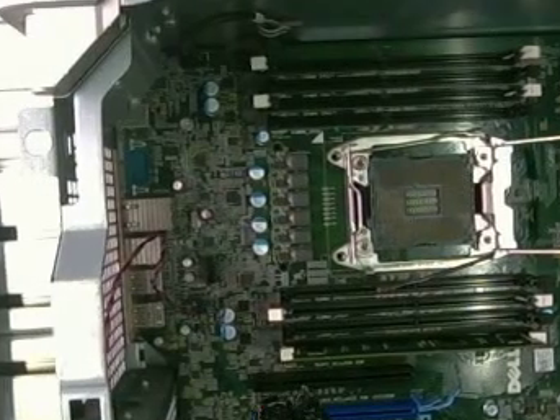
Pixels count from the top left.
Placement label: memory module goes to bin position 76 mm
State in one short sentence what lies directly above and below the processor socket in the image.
Banks of long, dark memory slots lie above and below the socket.
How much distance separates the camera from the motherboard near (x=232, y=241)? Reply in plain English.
The camera depth at the motherboard near (x=232, y=241) is 357 millimetres.
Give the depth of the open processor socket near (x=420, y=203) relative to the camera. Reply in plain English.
The z-distance from the camera to the open processor socket near (x=420, y=203) is 361 millimetres.
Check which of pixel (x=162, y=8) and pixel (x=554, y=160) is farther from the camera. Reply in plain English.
Of pixel (x=162, y=8) and pixel (x=554, y=160), the more distant from the viewpoint is pixel (x=554, y=160).
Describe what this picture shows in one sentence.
The inside of a computer case is seen from above, with a green motherboard holding an exposed processor socket, memory slots above and below it, and a pale metal chassis on the left.
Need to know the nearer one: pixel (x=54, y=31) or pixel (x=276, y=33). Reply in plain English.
Between pixel (x=54, y=31) and pixel (x=276, y=33), the one more in the foreground is pixel (x=54, y=31).
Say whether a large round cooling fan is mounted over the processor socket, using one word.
No
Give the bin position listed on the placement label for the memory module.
76 mm
